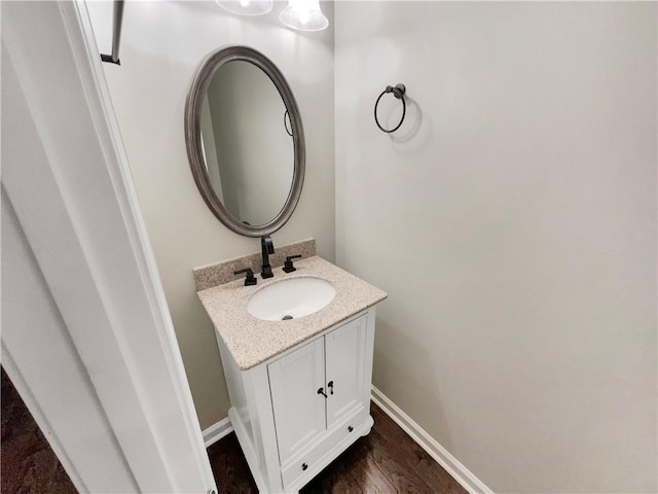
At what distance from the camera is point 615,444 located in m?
0.74

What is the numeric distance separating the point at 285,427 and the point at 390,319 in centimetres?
67

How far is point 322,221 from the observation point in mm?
1454

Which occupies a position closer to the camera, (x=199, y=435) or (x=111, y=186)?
(x=111, y=186)

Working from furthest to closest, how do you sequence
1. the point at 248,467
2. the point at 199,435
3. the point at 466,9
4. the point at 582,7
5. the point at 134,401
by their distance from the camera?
the point at 248,467 → the point at 466,9 → the point at 582,7 → the point at 199,435 → the point at 134,401

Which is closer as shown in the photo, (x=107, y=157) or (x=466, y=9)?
(x=107, y=157)

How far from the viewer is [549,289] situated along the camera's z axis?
0.78 m

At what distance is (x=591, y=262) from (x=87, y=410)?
3.41ft

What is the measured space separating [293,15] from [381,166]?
682 millimetres

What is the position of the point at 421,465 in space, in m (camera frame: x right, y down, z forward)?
(0.44, 1.03, 1.23)

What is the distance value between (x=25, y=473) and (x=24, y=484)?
15 millimetres

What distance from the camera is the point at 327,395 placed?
1.05 metres

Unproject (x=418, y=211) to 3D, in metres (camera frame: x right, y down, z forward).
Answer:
(0.37, -0.15, 1.07)

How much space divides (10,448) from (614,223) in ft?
4.06

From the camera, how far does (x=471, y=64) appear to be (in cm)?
81

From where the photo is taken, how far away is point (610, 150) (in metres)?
0.62

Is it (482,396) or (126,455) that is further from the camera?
(482,396)

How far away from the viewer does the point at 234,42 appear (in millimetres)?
1006

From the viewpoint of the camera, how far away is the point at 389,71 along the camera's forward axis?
103cm

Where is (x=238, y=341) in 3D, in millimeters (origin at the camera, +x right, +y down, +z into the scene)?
(-286, 296, 820)

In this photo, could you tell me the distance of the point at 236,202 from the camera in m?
1.14

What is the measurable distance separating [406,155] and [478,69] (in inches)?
13.5

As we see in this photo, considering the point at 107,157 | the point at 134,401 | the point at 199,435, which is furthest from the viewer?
the point at 199,435
